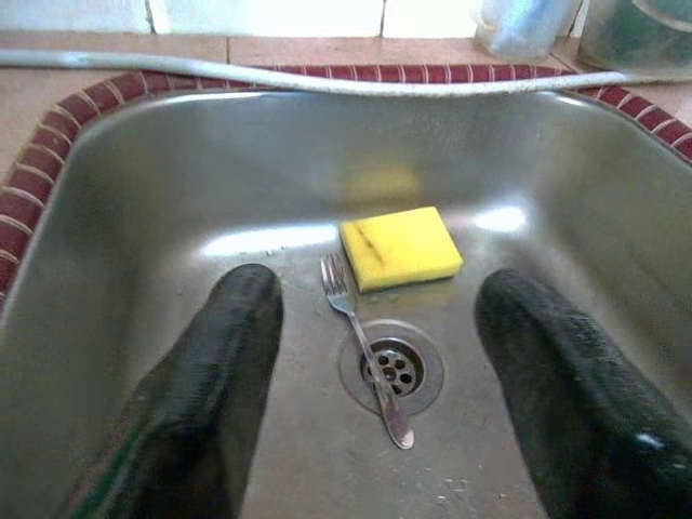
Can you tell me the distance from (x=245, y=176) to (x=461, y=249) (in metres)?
0.21

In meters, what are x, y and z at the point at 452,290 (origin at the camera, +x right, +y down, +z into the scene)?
(0.092, 0.030, 0.388)

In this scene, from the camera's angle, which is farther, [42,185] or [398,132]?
[398,132]

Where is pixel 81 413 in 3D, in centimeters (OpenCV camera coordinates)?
(-13.1, 7.7, 21.1)

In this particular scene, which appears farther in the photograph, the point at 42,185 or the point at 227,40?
the point at 227,40

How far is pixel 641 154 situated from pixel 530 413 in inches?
12.61

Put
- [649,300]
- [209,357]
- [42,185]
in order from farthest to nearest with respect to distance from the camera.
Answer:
[649,300]
[42,185]
[209,357]

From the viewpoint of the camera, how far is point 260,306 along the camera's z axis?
8.2 centimetres

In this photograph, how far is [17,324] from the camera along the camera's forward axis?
173 mm

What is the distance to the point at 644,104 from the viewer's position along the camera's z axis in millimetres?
326

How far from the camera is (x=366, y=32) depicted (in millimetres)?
372

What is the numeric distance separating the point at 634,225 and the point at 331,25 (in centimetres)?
29.0

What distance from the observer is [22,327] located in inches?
6.89

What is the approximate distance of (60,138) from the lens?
24.0cm

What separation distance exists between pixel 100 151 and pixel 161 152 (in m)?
0.04

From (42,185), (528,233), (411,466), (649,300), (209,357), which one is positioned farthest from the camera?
(528,233)

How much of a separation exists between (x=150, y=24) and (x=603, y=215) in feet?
1.28

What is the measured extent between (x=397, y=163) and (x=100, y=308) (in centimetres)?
24.7

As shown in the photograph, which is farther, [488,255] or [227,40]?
[488,255]

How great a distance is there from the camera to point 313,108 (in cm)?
32.1

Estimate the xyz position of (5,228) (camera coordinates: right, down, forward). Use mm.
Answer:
(-149, -12, 188)

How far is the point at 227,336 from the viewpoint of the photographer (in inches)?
2.75

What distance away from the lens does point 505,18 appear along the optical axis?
34.0cm
